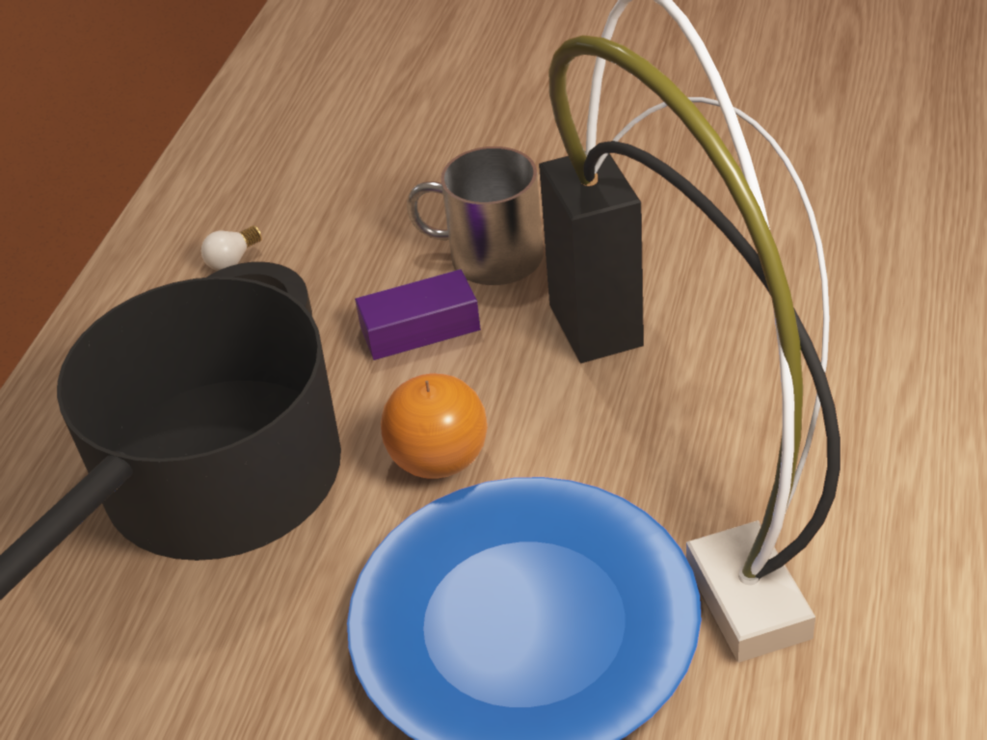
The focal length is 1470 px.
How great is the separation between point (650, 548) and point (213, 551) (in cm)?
32.8

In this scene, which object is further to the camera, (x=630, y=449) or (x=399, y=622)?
(x=630, y=449)

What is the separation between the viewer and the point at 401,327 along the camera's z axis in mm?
1244

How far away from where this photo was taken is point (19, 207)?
9.072 feet

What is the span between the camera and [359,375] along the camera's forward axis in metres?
1.249

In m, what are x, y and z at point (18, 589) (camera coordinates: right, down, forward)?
(-0.359, 0.166, 1.112)

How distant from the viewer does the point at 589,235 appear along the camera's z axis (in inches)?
45.00

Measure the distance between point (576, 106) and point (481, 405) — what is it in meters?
0.486

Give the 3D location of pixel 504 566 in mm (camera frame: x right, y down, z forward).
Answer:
(8, 145, 1084)

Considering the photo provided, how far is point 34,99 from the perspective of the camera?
9.949 ft

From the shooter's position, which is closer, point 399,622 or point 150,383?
point 399,622

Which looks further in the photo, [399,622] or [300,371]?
[300,371]

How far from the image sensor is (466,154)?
131.1cm

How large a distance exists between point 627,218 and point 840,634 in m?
0.353

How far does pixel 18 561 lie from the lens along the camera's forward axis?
957mm

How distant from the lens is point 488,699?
3.289 ft

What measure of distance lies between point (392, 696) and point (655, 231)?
54.4 cm

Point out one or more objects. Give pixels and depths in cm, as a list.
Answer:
- mug [488, 228]: 127.3 cm
- block [417, 314]: 124.4 cm
